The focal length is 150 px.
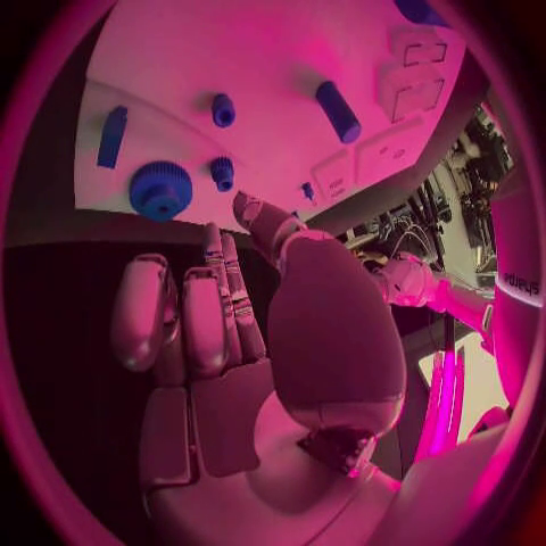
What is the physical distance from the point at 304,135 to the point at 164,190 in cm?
13.1

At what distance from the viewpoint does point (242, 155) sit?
0.123 metres

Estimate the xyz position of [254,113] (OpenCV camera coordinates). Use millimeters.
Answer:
(-10, -89, 85)

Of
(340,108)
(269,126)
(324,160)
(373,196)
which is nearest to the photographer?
(340,108)

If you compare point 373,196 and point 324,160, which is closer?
point 324,160

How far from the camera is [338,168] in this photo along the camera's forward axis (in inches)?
7.16

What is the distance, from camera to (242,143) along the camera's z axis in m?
0.110

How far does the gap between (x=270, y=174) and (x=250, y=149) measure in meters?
0.050

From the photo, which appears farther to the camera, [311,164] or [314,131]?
[311,164]

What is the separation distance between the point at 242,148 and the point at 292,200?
14.5 cm

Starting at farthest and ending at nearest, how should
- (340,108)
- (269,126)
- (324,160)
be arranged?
(324,160) → (269,126) → (340,108)

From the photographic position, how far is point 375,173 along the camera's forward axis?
8.66 inches

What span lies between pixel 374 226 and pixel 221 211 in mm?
1665

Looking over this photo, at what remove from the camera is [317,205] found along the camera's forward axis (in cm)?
29.2

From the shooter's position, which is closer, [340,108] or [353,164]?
[340,108]

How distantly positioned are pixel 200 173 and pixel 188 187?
0.016m

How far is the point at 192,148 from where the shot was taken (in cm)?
9.9

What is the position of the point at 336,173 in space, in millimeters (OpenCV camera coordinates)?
(97, -113, 190)

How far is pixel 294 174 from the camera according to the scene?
0.591ft

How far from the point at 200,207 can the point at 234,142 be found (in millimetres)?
94

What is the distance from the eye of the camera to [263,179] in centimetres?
17.1

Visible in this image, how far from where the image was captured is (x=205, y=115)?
0.243ft

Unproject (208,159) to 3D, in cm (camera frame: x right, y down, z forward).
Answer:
(-5.2, -7.9, 11.6)
